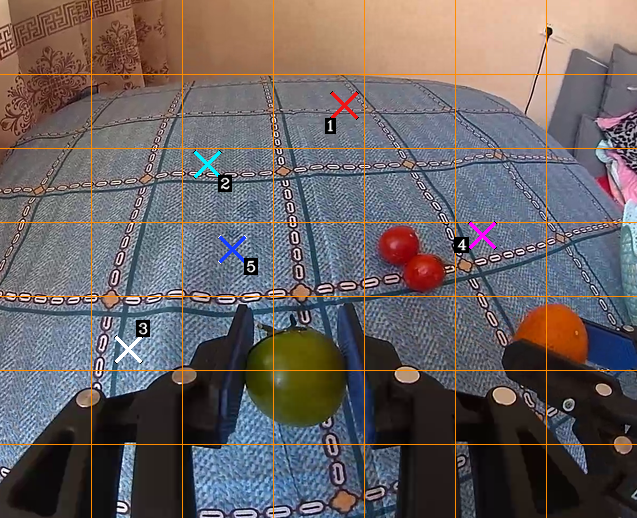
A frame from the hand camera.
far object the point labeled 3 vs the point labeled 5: The point labeled 5.
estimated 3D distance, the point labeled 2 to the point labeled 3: 186 mm.
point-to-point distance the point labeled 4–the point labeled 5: 205 mm.
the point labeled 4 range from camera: 257 mm.
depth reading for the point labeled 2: 284 mm.
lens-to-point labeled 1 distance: 404 mm.
